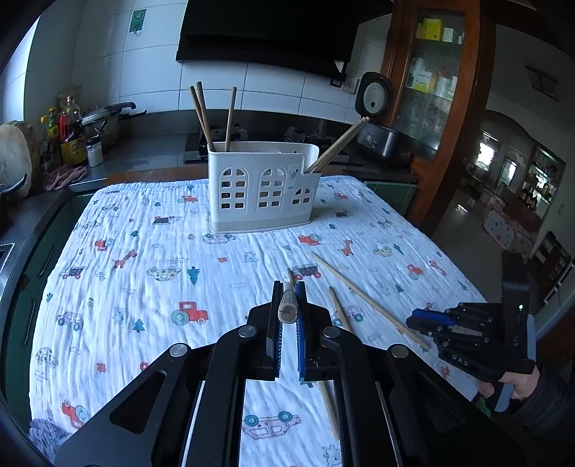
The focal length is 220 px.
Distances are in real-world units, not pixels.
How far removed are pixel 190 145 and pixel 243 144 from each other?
0.559 m

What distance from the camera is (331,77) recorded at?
3.285 feet

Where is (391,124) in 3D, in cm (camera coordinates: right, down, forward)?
(64.7, -68.6, 118.5)

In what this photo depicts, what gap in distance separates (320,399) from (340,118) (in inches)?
56.04

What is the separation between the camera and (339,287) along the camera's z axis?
0.312 m

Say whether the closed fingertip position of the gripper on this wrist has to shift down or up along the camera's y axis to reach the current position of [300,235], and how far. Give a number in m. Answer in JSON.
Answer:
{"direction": "up", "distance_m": 0.030}

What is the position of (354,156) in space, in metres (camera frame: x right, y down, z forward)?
(0.319, -0.379, 1.031)

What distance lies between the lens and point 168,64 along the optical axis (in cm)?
71.0

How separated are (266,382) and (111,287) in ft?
0.788

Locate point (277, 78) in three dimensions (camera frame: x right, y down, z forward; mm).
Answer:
(-66, -814, 966)

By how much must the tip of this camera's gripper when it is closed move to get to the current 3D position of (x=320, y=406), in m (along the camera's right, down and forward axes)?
(0.031, 0.142, 0.041)

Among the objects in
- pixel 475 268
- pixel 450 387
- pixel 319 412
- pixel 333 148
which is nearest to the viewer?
pixel 450 387

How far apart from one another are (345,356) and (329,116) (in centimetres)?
139.3

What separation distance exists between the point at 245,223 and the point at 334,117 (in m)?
1.160

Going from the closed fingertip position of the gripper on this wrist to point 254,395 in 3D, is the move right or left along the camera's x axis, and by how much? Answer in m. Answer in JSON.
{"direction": "left", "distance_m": 0.035}

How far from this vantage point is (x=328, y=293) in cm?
29.9

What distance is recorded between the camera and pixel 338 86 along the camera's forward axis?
1.100m

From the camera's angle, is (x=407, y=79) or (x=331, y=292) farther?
(x=407, y=79)

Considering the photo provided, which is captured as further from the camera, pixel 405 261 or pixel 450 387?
pixel 405 261

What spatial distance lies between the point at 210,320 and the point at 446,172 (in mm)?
1205

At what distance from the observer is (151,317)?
21.5cm

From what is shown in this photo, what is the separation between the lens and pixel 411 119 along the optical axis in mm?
1076

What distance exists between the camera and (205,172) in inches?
22.37

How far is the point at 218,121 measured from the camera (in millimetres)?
988

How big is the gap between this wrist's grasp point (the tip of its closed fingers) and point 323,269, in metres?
0.213

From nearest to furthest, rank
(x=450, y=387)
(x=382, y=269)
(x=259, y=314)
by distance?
(x=450, y=387)
(x=259, y=314)
(x=382, y=269)

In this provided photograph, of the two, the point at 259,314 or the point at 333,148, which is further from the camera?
the point at 333,148
